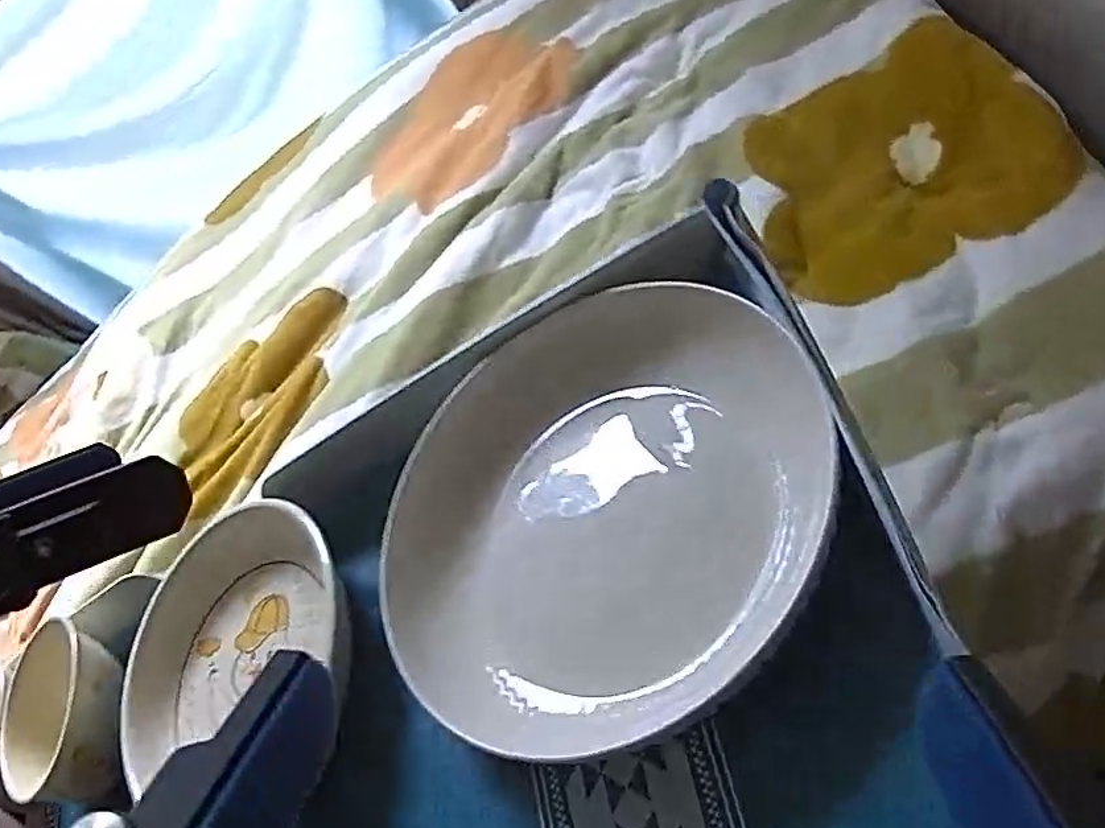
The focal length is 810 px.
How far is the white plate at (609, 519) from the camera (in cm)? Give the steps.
Real span ≈ 17.7 cm
Edge pixels: (426, 707), (792, 340)
Span in the image = √((792 - 426)² + (707 - 340)²) = 518 px
Distance = focal length · real span / span in the image = 810 · 17.7 / 518 = 27.7 cm
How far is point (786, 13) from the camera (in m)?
0.687
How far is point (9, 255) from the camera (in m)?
1.343
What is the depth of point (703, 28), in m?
0.747
